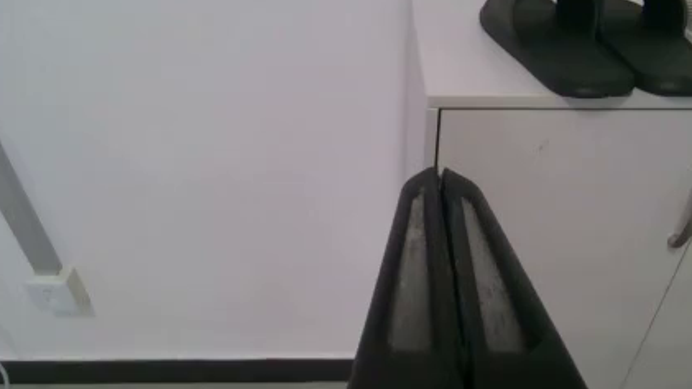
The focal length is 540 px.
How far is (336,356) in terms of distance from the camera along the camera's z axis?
90.7 cm

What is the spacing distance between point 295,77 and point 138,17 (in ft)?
0.566

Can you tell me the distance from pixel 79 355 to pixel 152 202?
373 millimetres

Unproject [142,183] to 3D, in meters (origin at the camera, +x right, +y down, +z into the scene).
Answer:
(-0.259, -0.014, 0.712)

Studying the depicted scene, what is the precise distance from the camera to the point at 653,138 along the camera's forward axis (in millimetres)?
362

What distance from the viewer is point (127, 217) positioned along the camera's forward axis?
2.445 feet

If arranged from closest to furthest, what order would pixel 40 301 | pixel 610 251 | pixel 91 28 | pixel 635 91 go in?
1. pixel 635 91
2. pixel 610 251
3. pixel 91 28
4. pixel 40 301

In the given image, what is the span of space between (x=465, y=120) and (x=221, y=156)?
1.329 ft

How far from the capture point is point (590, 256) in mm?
432

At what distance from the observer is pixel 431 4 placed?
1.676 ft

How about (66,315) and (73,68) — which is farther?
(66,315)

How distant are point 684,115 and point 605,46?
7.9 cm

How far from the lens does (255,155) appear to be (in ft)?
2.236

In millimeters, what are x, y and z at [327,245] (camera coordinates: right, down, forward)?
(-24, 72, 762)

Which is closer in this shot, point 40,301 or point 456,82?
point 456,82

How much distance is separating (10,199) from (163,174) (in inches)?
7.90

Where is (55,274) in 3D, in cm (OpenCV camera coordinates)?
(-41.5, 11.6, 80.1)

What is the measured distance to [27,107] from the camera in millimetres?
656

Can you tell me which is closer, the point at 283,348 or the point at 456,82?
the point at 456,82

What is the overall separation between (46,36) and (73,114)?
91 millimetres

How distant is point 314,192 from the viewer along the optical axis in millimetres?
709

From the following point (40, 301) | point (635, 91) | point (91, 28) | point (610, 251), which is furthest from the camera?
point (40, 301)

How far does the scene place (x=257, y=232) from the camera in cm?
75.3
